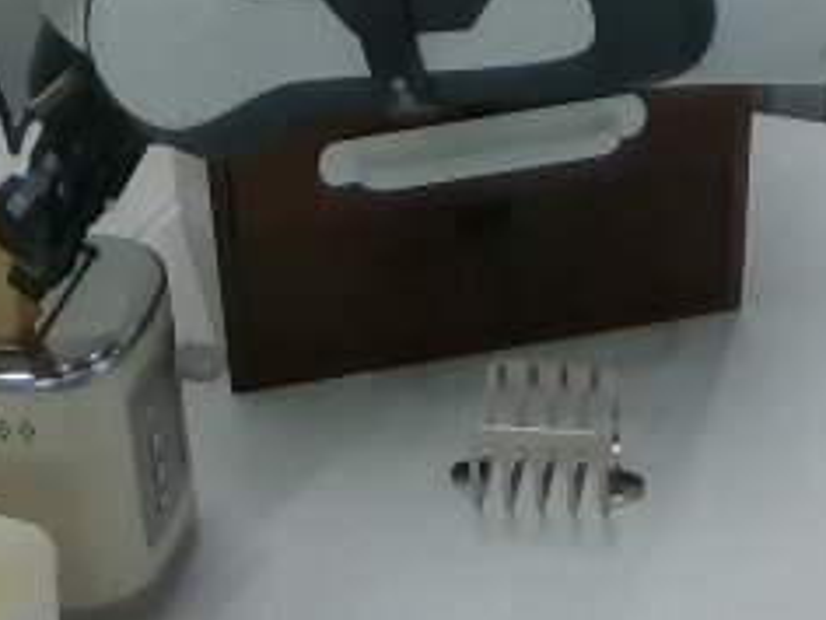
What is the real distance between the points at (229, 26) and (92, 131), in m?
0.22
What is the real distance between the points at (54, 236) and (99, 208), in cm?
3.9
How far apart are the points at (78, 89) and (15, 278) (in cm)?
14.5
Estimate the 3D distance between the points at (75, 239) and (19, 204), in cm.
10.4
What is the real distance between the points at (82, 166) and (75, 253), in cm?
10.0
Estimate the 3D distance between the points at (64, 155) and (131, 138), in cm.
3.3
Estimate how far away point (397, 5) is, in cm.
74.3
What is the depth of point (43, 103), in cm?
99.2
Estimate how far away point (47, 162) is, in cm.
100.7
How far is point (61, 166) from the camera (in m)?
1.00
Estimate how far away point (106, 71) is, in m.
0.82
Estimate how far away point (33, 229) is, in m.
1.00
